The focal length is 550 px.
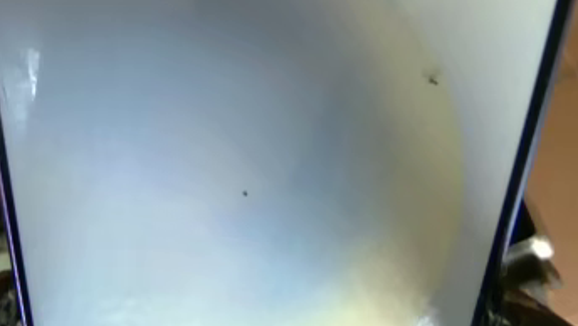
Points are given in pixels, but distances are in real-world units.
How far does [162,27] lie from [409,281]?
5.2 centimetres

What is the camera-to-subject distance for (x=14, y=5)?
0.07 meters

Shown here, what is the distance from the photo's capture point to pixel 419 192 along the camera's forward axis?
0.08 metres

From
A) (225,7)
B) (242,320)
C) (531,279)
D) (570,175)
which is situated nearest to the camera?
(225,7)

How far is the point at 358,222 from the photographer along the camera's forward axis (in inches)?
3.15

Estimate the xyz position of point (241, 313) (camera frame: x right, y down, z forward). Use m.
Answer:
(-0.008, 0.023, 0.086)

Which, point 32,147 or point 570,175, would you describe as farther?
point 570,175

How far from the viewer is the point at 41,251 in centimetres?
8.1

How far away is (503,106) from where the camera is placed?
0.07m

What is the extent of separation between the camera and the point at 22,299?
0.283 ft

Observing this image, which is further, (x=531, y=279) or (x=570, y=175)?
(x=570, y=175)

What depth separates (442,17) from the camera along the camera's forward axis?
6.7 centimetres

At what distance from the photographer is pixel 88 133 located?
7.3 cm

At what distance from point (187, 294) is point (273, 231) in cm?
1.7

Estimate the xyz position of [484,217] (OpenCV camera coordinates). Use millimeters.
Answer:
(28, 8, 81)

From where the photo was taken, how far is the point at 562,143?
2.886ft

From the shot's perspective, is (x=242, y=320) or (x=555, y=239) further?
(x=555, y=239)

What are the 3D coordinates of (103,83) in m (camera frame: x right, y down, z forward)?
(-0.024, -0.010, 0.070)

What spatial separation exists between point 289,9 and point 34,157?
0.134 ft

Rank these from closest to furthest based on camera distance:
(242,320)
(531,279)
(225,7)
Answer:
(225,7), (242,320), (531,279)
